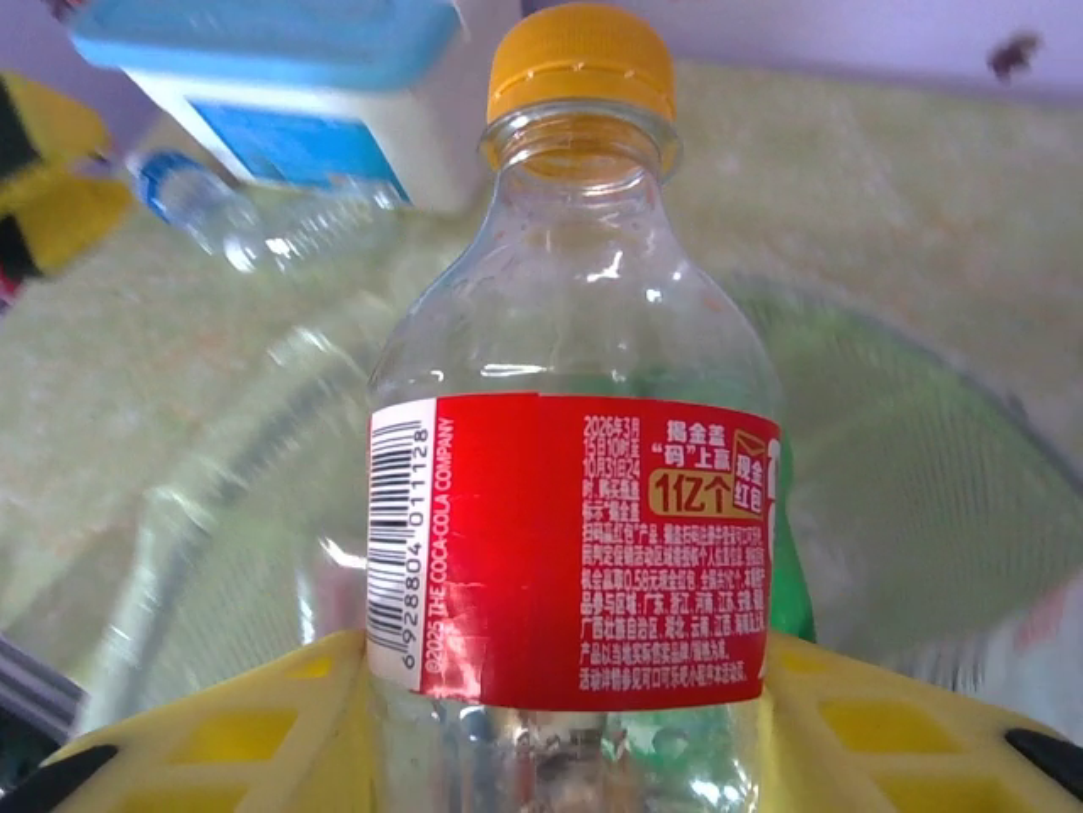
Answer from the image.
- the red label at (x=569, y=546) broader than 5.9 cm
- Nope.
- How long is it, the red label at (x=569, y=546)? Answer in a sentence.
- Taking its longest dimension, the red label at (x=569, y=546) measures about 4.7 cm.
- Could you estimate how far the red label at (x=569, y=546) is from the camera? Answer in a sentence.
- The distance between the lens and the red label at (x=569, y=546) is 6.6 cm.
